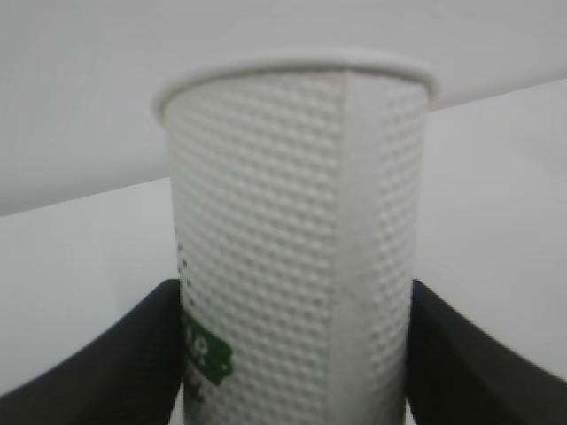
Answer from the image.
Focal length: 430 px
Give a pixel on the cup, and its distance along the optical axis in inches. 293,221, 2.9 inches
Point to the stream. I can't answer that: there isn't a stream in the photo.
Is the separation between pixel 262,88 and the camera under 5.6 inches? Yep
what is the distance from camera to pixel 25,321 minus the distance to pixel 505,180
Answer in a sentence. Depth difference is -4.7 inches.
